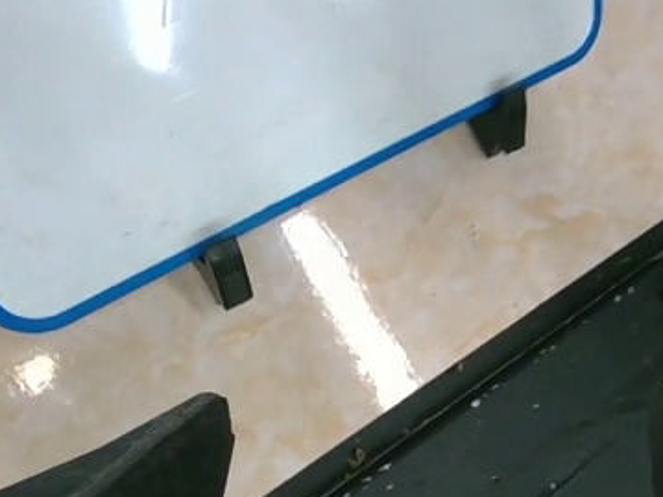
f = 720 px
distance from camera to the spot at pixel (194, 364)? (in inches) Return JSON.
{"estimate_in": 11.9}
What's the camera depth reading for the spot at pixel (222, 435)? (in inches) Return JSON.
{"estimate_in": 5.5}
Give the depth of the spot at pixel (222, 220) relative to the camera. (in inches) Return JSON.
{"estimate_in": 11.3}
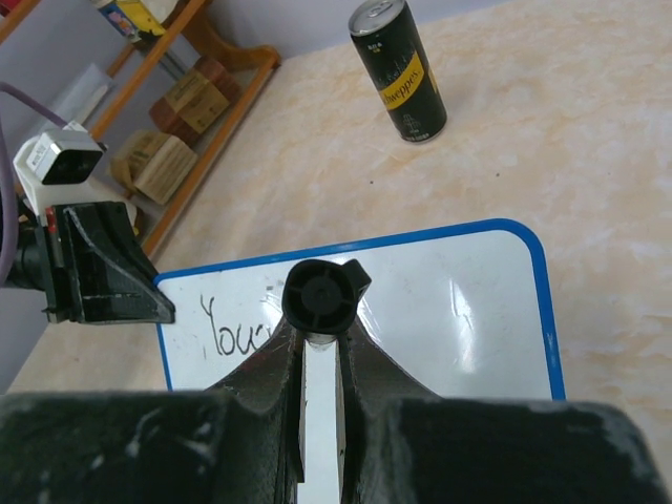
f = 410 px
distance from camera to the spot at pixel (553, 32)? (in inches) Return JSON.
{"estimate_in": 17.7}
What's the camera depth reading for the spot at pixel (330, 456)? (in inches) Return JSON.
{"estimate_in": 10.6}
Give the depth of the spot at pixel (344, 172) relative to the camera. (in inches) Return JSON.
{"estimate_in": 19.8}
